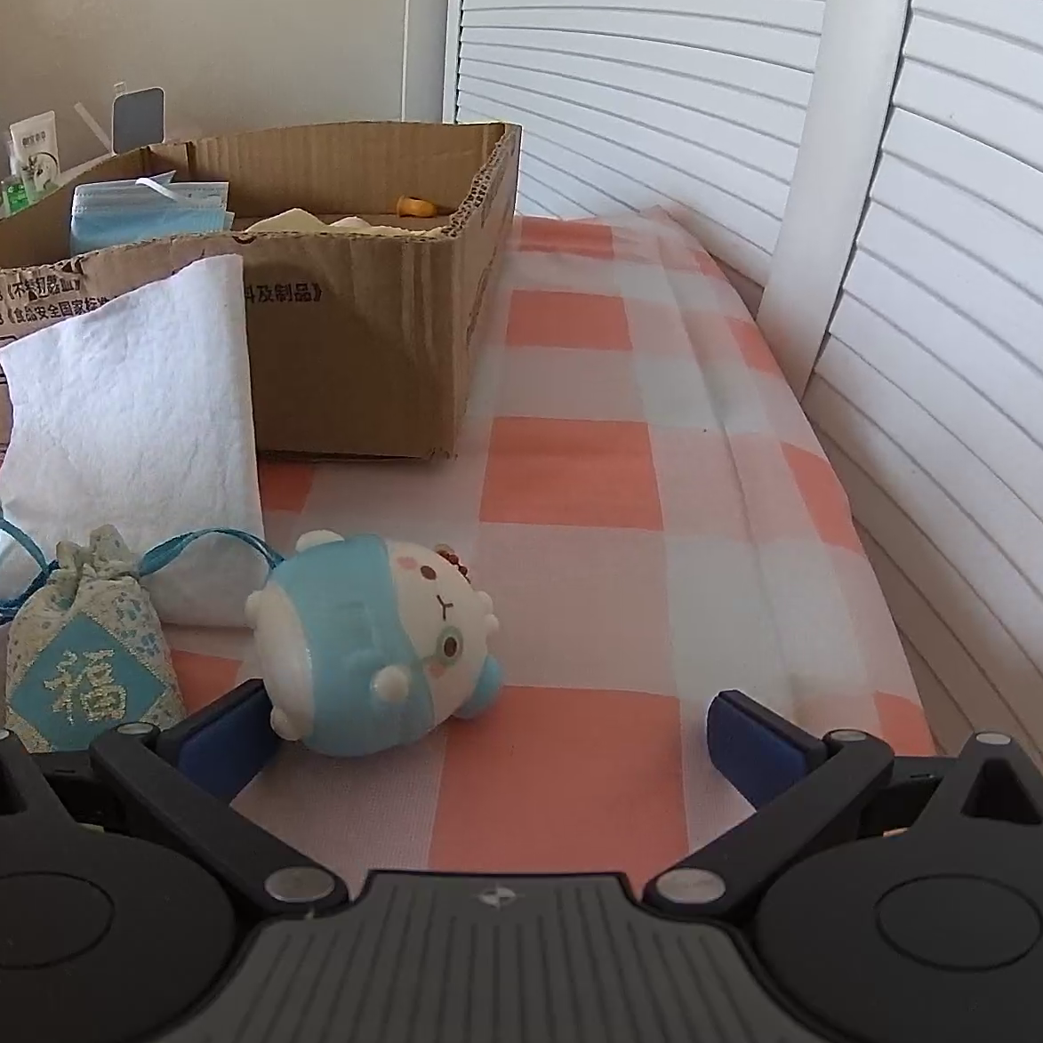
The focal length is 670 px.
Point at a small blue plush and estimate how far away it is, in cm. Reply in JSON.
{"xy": [373, 634], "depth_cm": 11.4}
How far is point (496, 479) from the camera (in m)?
0.211
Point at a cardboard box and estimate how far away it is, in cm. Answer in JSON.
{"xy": [358, 324], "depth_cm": 17.4}
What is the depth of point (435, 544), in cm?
19.0
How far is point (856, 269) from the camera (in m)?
0.266
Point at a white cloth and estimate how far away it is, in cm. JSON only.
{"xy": [131, 401], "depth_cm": 17.2}
